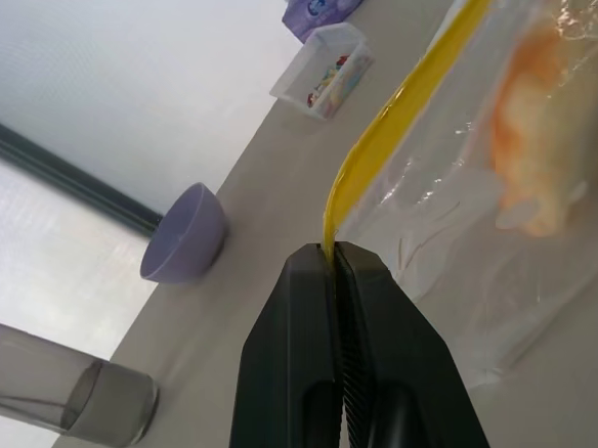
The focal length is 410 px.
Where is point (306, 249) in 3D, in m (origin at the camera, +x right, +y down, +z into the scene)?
(0.002, 0.006, 0.091)

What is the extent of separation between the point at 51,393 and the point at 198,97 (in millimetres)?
600

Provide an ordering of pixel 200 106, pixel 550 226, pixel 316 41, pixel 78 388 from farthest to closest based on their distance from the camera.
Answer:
pixel 200 106, pixel 316 41, pixel 78 388, pixel 550 226

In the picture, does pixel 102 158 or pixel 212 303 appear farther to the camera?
pixel 102 158

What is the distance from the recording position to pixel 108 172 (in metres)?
0.782

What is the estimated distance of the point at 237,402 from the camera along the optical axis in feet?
0.200

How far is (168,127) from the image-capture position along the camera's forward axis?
31.64 inches

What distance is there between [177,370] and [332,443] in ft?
1.437

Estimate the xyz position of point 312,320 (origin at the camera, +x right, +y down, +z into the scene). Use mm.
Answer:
(2, 16, 67)

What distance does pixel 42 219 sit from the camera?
74.0 cm

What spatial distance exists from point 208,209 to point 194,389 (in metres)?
0.208

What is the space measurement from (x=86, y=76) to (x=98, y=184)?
20.2 cm

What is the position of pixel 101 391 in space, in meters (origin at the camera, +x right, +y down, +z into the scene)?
(-0.201, 0.171, 0.406)

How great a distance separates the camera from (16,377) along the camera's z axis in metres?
0.355

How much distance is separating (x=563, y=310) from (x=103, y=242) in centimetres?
80.4

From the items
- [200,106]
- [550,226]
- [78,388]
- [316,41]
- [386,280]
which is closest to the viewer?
[386,280]

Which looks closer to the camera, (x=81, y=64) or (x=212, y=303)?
(x=212, y=303)

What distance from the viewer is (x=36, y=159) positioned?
2.325 feet

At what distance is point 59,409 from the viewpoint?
0.377 m

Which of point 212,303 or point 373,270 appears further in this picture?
point 212,303

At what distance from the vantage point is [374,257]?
0.085m

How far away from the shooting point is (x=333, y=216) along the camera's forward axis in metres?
0.096

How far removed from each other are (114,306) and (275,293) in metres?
0.865
